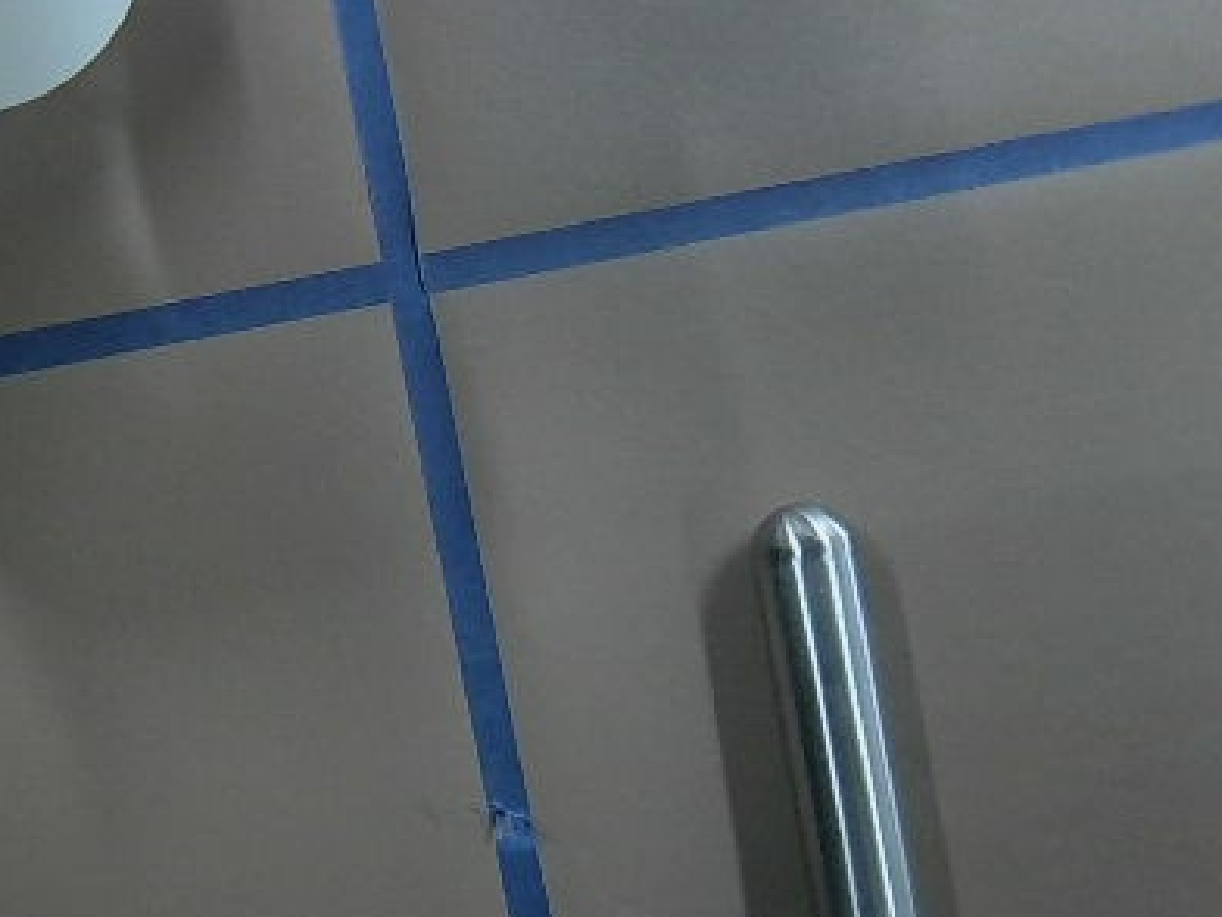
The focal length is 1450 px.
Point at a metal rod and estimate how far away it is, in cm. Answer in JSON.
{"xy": [815, 597], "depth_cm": 33.2}
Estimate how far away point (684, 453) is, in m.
0.347
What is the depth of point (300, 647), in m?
0.347
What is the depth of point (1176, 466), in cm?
34.8
